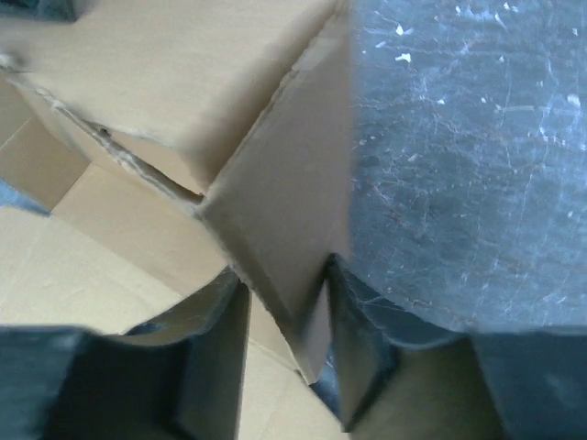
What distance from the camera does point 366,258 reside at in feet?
0.761

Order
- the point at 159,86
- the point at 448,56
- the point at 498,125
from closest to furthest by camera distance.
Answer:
the point at 159,86
the point at 498,125
the point at 448,56

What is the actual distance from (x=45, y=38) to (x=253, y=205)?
7.3 centimetres

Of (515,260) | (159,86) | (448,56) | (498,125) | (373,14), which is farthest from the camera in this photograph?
(373,14)

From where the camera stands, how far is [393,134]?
9.78 inches

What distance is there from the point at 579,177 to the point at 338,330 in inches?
7.62

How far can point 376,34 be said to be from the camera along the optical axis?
273 mm

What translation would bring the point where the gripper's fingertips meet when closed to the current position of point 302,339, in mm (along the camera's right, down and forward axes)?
(5, 30, -7)

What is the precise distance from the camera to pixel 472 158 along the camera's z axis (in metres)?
0.229

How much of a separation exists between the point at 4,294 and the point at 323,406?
25.3 cm

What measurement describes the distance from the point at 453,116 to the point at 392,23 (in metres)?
0.093

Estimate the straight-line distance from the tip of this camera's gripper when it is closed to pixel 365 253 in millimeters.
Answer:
97

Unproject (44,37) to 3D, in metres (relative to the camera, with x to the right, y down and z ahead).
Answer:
(-0.066, -0.049, 0.094)

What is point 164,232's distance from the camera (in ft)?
0.875

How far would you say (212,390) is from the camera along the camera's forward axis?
0.239ft

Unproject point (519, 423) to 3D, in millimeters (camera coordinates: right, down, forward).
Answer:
(19, 17, 30)

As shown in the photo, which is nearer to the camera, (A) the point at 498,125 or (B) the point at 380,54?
(A) the point at 498,125

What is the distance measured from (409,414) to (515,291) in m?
0.183

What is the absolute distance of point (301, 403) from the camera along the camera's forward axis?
0.710 ft

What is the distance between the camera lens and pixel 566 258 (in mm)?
200

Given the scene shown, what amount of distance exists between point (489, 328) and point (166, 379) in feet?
0.661

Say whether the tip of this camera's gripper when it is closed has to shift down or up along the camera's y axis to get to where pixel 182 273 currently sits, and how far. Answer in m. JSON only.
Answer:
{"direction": "down", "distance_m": 0.020}

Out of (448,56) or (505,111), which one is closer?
(505,111)

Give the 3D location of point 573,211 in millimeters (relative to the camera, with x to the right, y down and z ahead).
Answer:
(162, -6, 205)

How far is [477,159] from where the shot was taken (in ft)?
0.748

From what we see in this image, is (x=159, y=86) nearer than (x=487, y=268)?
Yes

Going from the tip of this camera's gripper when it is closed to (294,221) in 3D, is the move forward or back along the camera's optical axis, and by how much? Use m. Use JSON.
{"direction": "back", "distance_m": 0.047}
